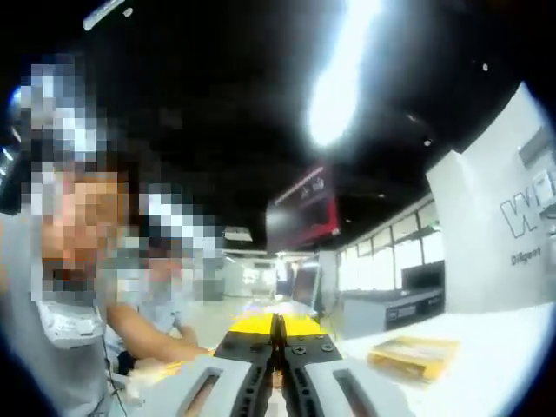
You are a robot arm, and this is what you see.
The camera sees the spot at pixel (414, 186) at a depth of 2547 mm.
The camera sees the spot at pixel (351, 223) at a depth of 4165 mm.
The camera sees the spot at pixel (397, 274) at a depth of 3300 mm.
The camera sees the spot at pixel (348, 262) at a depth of 5264 mm.
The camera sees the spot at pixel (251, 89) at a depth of 1432 mm.
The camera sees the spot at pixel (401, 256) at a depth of 3267 mm.
